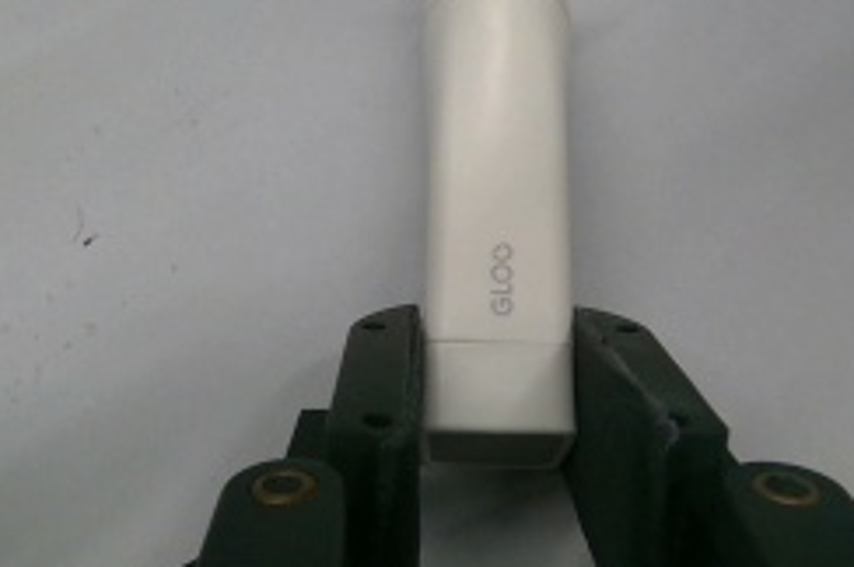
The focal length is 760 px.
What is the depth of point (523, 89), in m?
0.099
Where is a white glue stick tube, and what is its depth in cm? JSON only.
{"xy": [498, 159], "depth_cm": 9.5}
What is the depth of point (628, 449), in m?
0.079
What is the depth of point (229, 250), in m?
0.124
